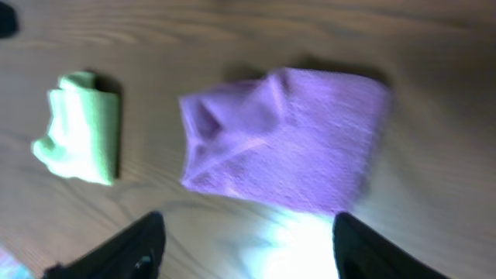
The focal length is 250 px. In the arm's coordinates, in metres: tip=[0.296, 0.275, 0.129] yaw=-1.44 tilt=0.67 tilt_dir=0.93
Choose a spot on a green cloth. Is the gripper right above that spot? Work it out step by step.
Green cloth: at (76, 148)
Going straight down, the gripper lands at: (313, 190)
Error right in the picture ≈ -0.340 m
Error up in the picture ≈ 0.025 m
Picture right, in the arm's axes = (cos(yaw), sin(yaw)) = (cos(-1.44), sin(-1.44)) = (0.130, -0.991)
Picture up, in the arm's axes = (-sin(yaw), cos(yaw)) = (0.991, 0.130)
Move = error right · picture right + error up · picture up = -0.340 · (0.130, -0.991) + 0.025 · (0.991, 0.130) = (-0.019, 0.340) m
New position = tip + move = (0.296, 0.275) + (-0.019, 0.340) = (0.277, 0.615) m
Distance to move = √((-0.019)² + 0.340²) = 0.341 m
Lined up (within 0.02 m)? 0.341 ≥ 0.02, so no
